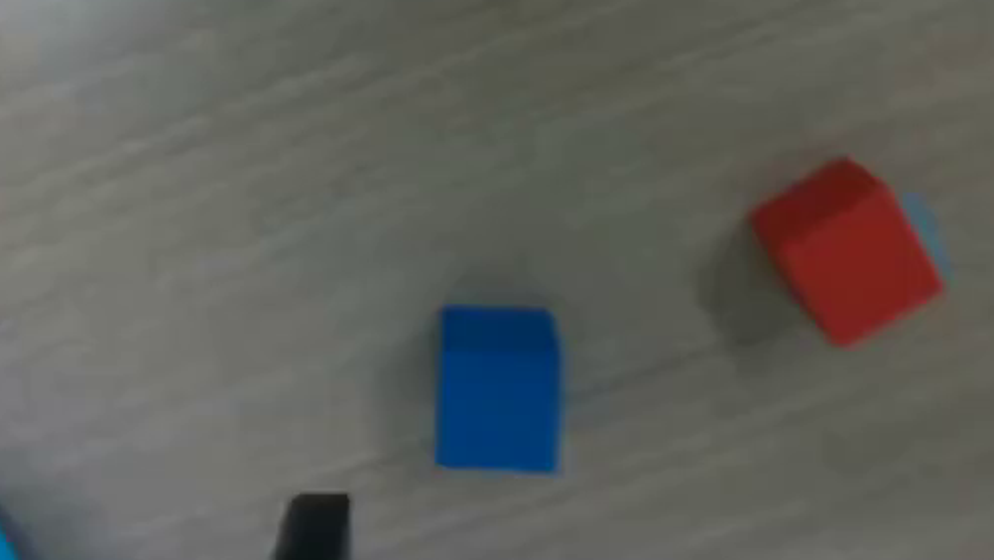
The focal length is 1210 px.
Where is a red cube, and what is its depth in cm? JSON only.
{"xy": [846, 249], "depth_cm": 24.4}
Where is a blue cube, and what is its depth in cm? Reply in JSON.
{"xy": [495, 388], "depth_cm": 24.6}
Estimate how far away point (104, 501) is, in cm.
27.6
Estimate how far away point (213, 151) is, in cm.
26.4
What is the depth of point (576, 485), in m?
0.277
